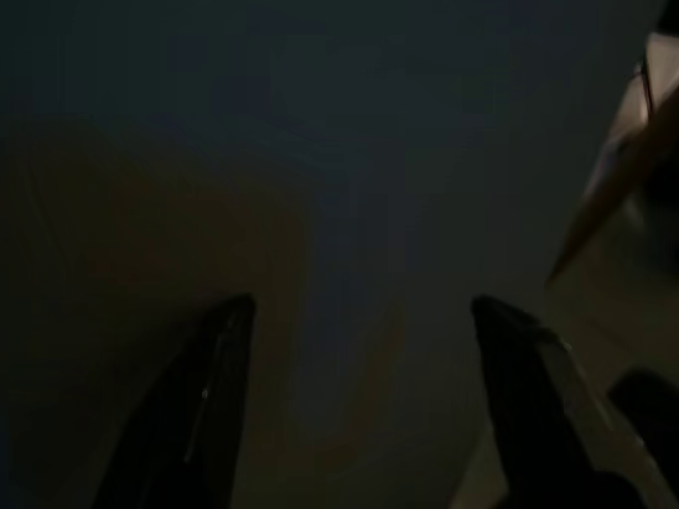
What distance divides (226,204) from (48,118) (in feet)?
0.108

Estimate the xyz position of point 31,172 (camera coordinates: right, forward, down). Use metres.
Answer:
(-0.047, 0.074, -0.013)

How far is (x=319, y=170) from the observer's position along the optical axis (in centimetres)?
10.5

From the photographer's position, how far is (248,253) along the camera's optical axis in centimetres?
10.1

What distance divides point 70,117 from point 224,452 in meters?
0.059

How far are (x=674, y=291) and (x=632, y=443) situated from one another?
99.3 cm

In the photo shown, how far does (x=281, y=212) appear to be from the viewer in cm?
10.3

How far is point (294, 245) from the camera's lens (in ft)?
0.350

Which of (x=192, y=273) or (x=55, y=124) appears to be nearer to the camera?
(x=55, y=124)

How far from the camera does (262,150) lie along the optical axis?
95 millimetres

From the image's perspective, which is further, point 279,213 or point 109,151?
point 279,213

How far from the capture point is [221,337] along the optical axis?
82mm

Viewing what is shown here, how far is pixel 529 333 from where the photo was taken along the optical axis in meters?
0.086

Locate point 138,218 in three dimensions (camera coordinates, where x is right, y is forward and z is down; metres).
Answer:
(-0.036, 0.086, -0.006)

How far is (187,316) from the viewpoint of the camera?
0.096 m

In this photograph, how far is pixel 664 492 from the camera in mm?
62

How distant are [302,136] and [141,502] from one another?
6.9 cm

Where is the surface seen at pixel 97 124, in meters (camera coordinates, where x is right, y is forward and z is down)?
(-0.038, 0.077, -0.021)

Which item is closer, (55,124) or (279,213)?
(55,124)

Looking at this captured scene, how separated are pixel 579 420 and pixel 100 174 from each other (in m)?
0.081
